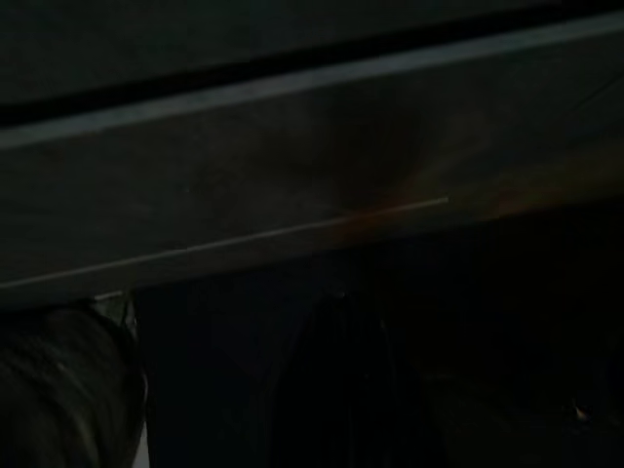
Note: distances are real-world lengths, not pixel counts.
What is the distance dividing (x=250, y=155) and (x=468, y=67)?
3.83 inches

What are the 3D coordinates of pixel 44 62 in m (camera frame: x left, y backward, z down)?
(0.068, -0.096, -0.041)

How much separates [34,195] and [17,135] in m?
0.063

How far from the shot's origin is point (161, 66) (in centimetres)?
10.6

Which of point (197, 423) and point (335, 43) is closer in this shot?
point (335, 43)

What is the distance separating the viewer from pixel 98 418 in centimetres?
57.1

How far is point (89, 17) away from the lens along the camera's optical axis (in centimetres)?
8.5

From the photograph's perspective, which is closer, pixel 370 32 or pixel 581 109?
pixel 370 32

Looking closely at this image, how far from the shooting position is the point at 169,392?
0.682m

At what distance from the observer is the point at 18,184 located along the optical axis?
0.161m

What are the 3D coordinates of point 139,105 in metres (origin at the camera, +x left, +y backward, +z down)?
(0.057, -0.123, -0.039)

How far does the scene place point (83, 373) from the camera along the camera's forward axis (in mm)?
582

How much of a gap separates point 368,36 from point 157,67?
5.9 cm

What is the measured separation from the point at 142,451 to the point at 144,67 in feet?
2.484

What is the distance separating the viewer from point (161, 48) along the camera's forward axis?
3.90 inches

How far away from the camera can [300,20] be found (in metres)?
0.099

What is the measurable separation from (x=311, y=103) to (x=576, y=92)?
0.421ft

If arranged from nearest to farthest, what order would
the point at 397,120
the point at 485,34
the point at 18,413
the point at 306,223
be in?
the point at 485,34
the point at 397,120
the point at 306,223
the point at 18,413

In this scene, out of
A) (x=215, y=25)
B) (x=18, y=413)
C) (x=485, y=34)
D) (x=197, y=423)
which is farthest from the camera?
(x=197, y=423)

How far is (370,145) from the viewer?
198mm

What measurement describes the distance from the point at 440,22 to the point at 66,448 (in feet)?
2.163

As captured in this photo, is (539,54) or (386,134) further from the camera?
(386,134)

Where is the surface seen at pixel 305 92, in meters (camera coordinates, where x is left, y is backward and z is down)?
(0.005, -0.134, -0.047)
